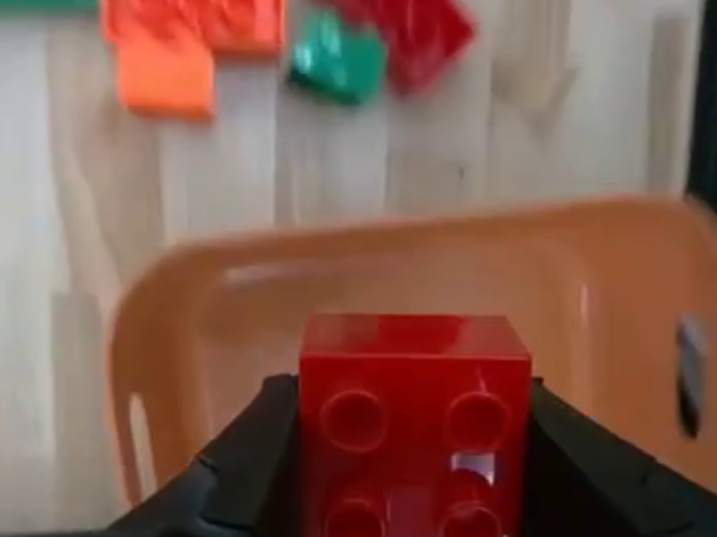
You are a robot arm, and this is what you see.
Operator: how wide would u say the orange block at pixel (x=162, y=60) is
Measure in millimetres. Digits only.
Robot: 31
Operator: Which is at less depth: the red block at pixel (x=415, y=380) or the orange block at pixel (x=162, y=60)?
Robot: red block
